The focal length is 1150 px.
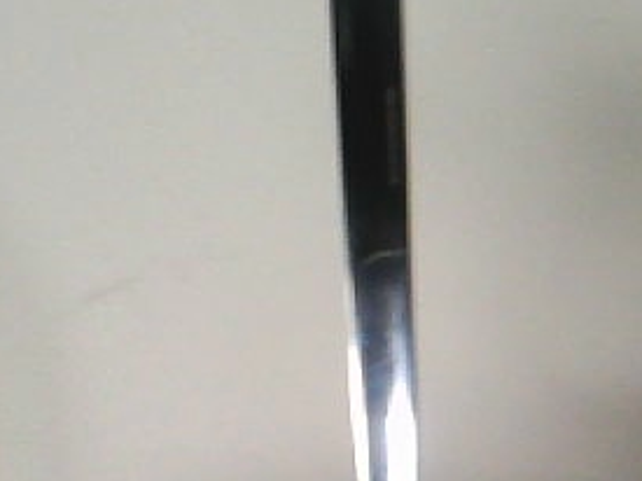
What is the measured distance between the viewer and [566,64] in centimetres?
21.3

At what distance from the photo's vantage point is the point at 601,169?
208mm

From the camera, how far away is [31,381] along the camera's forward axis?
22.2cm

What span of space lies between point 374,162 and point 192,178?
0.135 meters

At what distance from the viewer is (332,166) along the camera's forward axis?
220 mm

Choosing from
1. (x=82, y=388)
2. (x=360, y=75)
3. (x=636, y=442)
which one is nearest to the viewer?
(x=360, y=75)

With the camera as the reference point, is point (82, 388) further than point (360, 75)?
Yes

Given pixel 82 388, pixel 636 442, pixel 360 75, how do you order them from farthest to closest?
pixel 82 388, pixel 636 442, pixel 360 75

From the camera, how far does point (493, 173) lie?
8.36 inches

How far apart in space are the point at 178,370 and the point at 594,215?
8.2cm

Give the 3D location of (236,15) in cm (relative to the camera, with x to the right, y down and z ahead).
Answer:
(-1.6, -4.4, 22.9)

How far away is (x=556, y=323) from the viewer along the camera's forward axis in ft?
0.671

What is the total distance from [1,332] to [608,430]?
0.382 ft

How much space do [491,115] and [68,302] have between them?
0.088 metres

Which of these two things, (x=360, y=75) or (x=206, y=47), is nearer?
(x=360, y=75)

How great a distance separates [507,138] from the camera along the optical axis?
21.3 centimetres

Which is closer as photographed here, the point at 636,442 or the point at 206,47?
the point at 636,442

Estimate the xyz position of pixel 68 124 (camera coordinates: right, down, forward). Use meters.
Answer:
(-0.049, -0.022, 0.231)

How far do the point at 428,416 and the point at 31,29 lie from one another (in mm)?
110

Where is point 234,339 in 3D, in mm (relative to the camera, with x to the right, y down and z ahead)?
(-16, 19, 216)

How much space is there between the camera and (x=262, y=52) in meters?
0.226

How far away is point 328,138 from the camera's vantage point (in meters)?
0.221

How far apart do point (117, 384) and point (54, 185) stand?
4.1 cm
